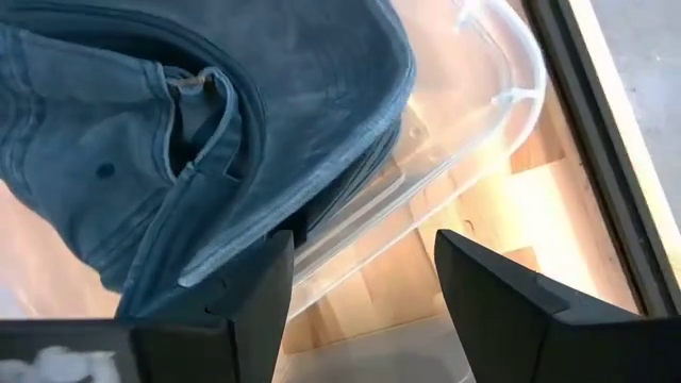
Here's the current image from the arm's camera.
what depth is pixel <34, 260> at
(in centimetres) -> 33.9 cm or so.
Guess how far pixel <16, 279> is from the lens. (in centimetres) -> That's 34.4 cm.
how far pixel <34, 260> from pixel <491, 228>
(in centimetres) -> That's roughly 42.6 cm.
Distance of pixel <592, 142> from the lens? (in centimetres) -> I'd say 24.2 cm.
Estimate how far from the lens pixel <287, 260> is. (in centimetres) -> Depth: 9.5 cm.
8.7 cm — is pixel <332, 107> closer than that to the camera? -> no
